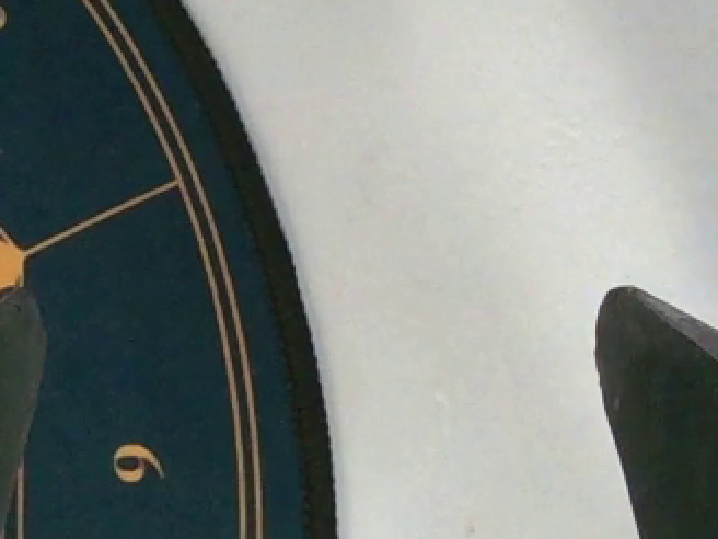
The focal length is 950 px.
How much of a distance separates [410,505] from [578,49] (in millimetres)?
136

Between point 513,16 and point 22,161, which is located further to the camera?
point 22,161

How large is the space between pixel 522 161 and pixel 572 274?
0.112 feet

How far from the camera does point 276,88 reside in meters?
0.279

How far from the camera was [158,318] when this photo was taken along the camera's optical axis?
28.4 cm

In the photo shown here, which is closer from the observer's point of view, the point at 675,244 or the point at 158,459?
the point at 675,244

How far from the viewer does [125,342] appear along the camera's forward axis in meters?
0.287

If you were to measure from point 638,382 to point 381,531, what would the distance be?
0.518 feet

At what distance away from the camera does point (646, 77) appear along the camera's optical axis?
25.5 cm

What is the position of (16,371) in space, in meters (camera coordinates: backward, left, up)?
(-0.138, 0.051, -0.015)

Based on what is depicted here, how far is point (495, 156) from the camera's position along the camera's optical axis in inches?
10.42

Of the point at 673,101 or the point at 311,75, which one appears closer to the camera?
the point at 673,101

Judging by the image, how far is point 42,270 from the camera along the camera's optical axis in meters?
0.293

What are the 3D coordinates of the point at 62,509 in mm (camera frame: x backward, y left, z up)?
(-294, 92, -74)

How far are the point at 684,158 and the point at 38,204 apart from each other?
192 millimetres

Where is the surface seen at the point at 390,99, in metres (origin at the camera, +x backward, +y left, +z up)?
(-0.271, -0.009, 0.049)

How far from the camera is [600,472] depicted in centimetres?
26.1

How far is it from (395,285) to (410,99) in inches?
2.11

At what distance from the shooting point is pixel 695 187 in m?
0.253

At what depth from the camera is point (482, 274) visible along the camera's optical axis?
0.875 ft

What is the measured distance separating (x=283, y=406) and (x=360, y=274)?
0.144ft
